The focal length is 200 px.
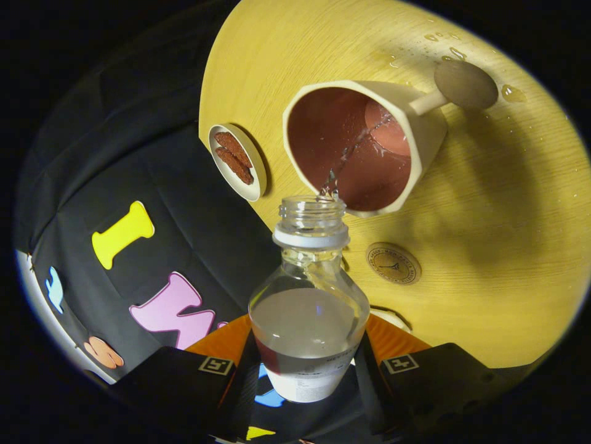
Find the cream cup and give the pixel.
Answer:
[361, 145]

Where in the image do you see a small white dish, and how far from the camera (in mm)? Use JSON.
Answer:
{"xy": [237, 161], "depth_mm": 441}

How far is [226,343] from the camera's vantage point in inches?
3.45

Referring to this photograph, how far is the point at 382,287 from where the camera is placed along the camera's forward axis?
1.193 feet

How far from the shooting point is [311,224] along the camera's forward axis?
0.09m

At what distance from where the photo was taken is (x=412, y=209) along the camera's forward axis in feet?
0.66

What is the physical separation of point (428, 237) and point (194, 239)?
670mm

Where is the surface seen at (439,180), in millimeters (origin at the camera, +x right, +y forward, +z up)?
(137, 154, 47)

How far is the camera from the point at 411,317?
35.2cm

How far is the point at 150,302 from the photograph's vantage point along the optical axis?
0.51 metres

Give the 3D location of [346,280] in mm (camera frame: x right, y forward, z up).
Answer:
(25, 94, -33)

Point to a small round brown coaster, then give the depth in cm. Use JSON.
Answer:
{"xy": [393, 263], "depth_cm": 28.8}

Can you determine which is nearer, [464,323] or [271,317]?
[271,317]

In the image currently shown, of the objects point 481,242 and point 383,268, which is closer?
point 481,242

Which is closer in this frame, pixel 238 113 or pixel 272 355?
pixel 272 355

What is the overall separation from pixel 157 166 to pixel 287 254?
34.57 inches

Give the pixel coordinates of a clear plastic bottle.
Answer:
(308,308)

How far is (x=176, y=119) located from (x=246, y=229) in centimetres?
65.2

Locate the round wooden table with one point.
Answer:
(496, 246)

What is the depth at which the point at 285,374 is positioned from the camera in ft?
0.28

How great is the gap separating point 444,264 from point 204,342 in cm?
27.9

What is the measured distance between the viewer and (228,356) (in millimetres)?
75
